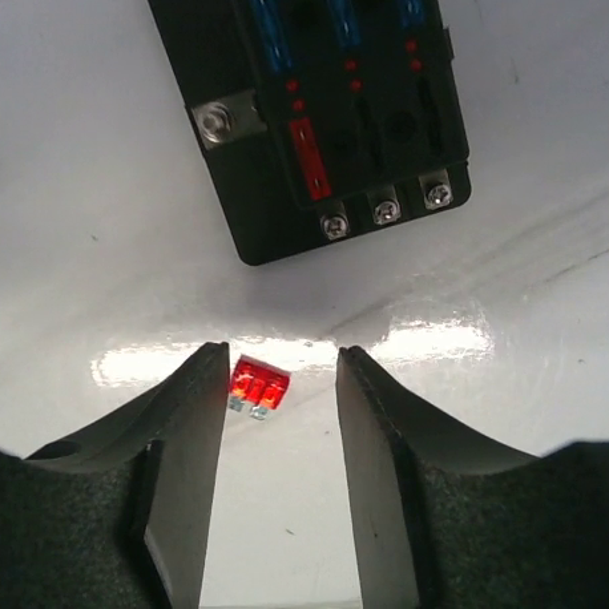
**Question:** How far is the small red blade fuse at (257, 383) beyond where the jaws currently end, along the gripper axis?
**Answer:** In the pointing direction, the distance still to close between the jaws and the small red blade fuse at (257, 383) is 0.9cm.

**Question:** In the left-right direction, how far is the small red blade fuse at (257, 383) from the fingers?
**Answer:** The side offset from the fingertips to the small red blade fuse at (257, 383) works out to 0.6cm left.

